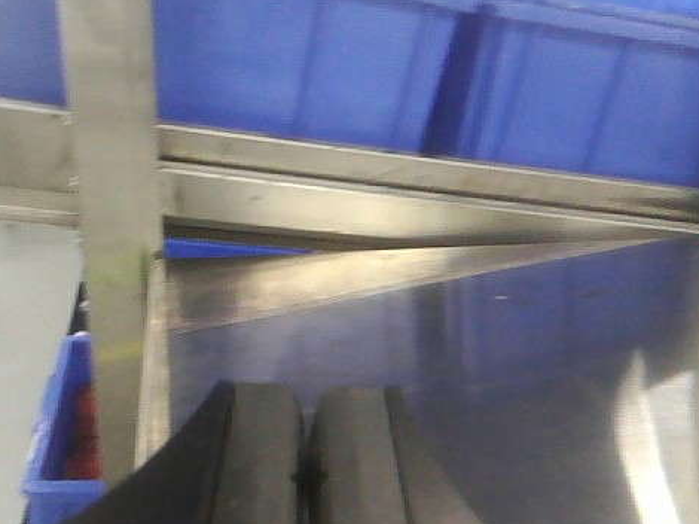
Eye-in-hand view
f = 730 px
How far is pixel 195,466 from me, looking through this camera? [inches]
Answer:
Around 3.5 in.
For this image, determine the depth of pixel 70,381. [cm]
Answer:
88.8 cm, roughly.
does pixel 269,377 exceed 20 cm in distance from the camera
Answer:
yes
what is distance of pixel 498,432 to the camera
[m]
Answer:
I'd estimate 0.391 m.
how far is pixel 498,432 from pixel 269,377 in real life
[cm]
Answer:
Close to 12.9 cm.
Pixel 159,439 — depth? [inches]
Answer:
14.4 in or so.
